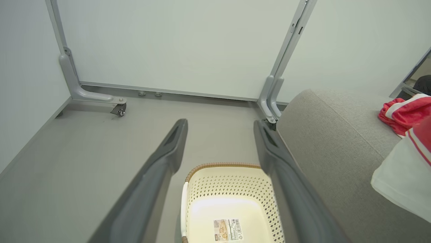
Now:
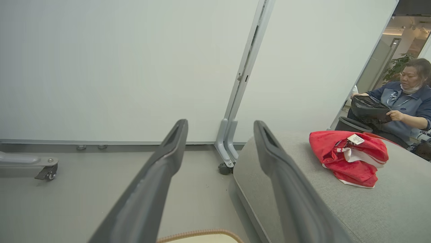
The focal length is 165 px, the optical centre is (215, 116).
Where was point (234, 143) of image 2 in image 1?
[277, 103]
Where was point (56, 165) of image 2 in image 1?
[125, 104]
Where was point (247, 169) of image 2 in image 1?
[293, 121]
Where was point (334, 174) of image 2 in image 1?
[394, 130]
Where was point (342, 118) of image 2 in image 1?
[407, 89]
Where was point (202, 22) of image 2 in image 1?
out of view
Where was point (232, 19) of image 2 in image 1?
out of view
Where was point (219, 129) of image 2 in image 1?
[263, 87]
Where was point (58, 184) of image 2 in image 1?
[127, 120]
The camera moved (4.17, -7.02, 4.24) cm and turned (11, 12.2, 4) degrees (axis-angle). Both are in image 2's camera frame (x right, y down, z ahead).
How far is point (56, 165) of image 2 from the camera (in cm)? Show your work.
Match in image 1: (125, 104)
Lens distortion: too large to triangulate
Depth by eye: about 58.2 cm
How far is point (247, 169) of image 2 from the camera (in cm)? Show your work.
Match in image 1: (293, 121)
Lens distortion: small
Without the rotation = (293, 121) rotated by (-11, -12.2, -4) degrees = (256, 148)
Disparity in y = 148 - 169 = -21 px
Pixels from centre = 148 - 116 = 32 px
Depth = (focal length * move down - pixels from centre * move ahead) / disparity = (165 * (-7.02) - 32 * 4.24) / (-21) = (-1158.3 - 135.68) / (-21) = -1293.98 / (-21) = 61.6 cm
